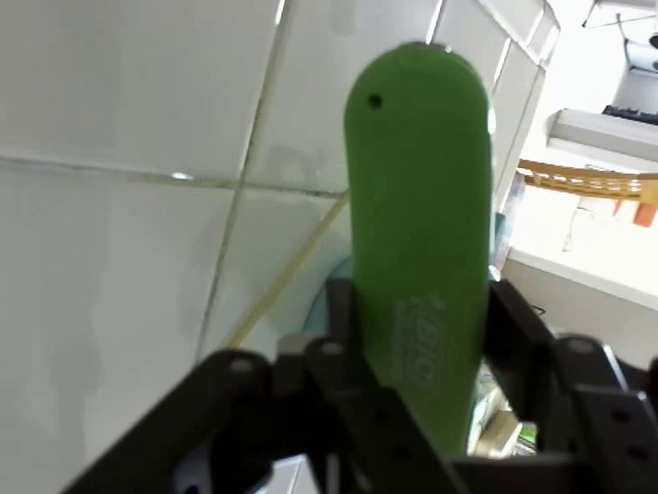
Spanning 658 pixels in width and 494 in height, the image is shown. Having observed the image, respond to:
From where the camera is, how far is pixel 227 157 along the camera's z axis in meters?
0.20

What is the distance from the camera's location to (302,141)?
230mm

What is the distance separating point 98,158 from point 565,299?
524.7 centimetres

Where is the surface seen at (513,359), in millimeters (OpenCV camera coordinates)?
(44, 27, 147)

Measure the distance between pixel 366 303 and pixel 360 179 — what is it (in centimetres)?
3.2

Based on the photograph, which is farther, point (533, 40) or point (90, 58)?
point (533, 40)

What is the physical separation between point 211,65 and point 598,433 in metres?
0.14

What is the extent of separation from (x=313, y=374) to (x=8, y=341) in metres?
0.08

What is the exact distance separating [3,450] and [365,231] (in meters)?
0.11

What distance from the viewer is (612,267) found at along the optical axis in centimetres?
491.0

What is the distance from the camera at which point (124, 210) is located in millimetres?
167

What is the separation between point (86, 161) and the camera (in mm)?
152

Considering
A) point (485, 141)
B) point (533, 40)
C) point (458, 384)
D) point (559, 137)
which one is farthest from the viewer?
point (559, 137)

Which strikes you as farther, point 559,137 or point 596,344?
point 559,137

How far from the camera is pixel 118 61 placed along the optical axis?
5.92 inches

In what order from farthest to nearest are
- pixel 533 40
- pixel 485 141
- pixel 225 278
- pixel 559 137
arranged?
1. pixel 559 137
2. pixel 533 40
3. pixel 225 278
4. pixel 485 141

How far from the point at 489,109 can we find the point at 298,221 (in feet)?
0.40

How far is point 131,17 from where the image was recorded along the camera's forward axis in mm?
149

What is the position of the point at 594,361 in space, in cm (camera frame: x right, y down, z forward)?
(5.2, 2.3, 12.2)

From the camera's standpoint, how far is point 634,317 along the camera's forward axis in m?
4.74

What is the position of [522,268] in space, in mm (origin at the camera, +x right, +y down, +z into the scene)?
(1588, 180, 5103)

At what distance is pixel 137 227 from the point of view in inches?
6.81
